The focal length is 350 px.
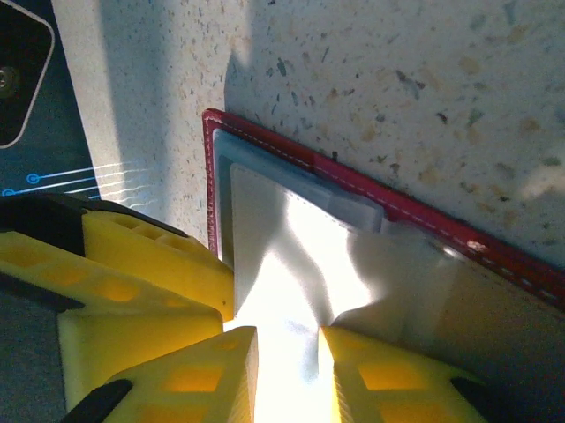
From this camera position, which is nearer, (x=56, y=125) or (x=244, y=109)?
(x=244, y=109)

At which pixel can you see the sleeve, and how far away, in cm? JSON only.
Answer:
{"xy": [291, 256], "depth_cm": 9.8}

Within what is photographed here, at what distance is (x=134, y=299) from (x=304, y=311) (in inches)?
1.83

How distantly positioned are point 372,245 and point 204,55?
0.321ft

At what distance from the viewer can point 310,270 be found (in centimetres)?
9.3

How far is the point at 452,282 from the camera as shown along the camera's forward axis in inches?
2.53

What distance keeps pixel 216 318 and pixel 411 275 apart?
0.172 ft

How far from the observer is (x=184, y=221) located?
0.206 metres

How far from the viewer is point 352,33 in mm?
70

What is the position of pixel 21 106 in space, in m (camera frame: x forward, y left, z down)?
(0.114, 0.087, -0.036)

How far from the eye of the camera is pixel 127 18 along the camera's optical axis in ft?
0.640

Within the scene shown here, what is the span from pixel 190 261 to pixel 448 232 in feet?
0.285

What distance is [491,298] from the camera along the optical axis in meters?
0.059

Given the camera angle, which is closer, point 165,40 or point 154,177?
point 165,40

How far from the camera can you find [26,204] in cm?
12.2

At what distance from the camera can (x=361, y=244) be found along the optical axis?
77 mm

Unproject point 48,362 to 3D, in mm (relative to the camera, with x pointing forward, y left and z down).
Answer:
(71, 49, 31)

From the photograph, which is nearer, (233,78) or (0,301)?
(0,301)
